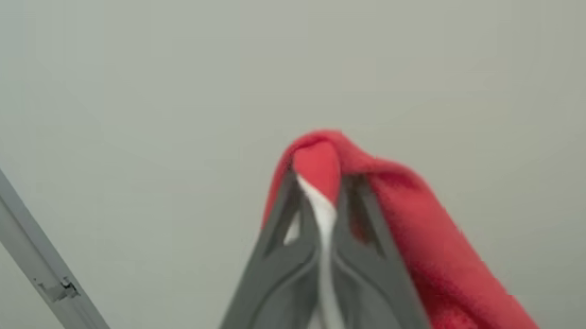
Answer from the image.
- Depth to pixel [61, 155], please. Answer in millimeters.
- 656 mm
- Find the distance between pixel [182, 238] and pixel [201, 31]. Answer in millimeters.
- 271 mm
- What is the distance between the camera and pixel [48, 210] (millimeters)?
- 696 mm
